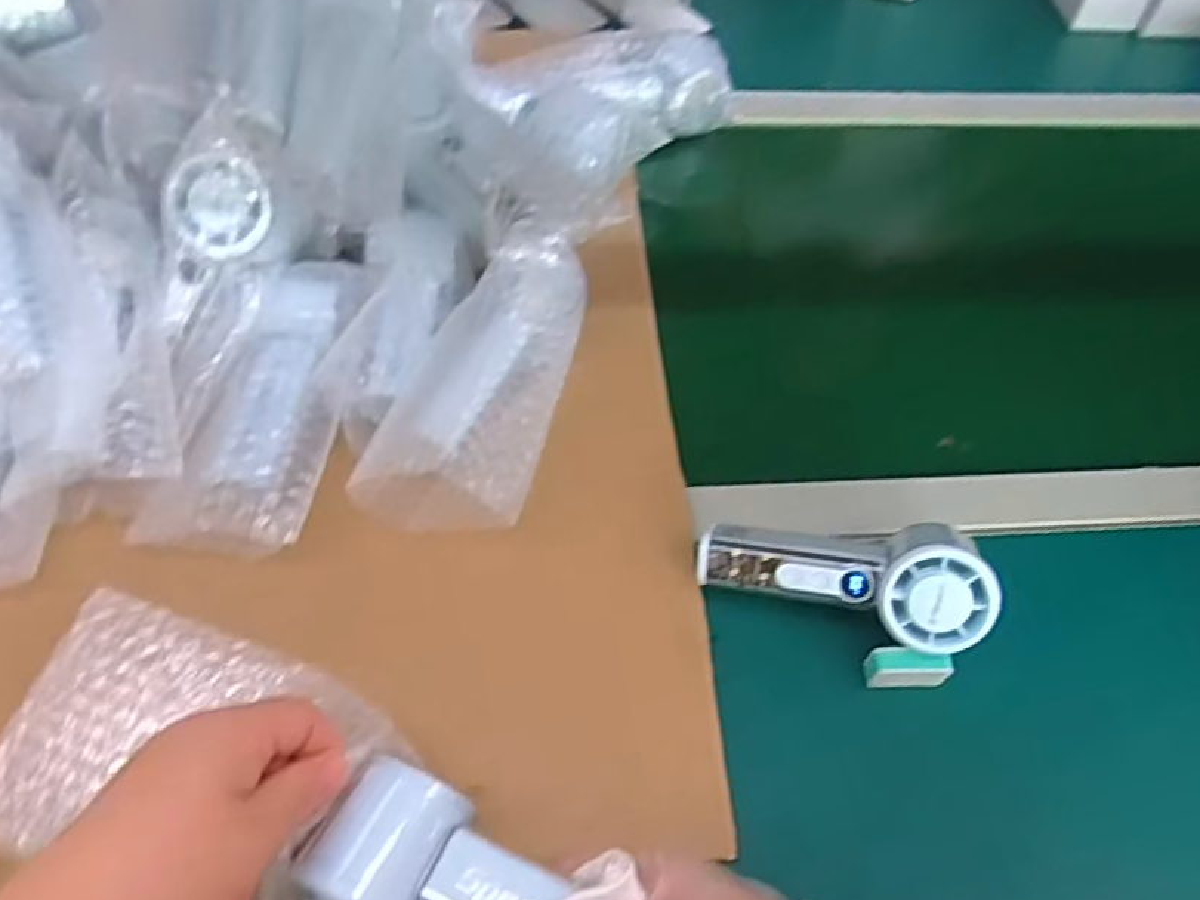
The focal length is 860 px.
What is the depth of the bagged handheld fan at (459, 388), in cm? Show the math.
Opposite edges: (560, 242), (418, 529)
Physical size: about 18.5 cm
Apparent size = sqrt((560 - 418)^2 + (529 - 242)^2) = 320 px
Distance from the camera = focal length * physical size / apparent size = 860 * 18.5 / 320 = 49.7 cm
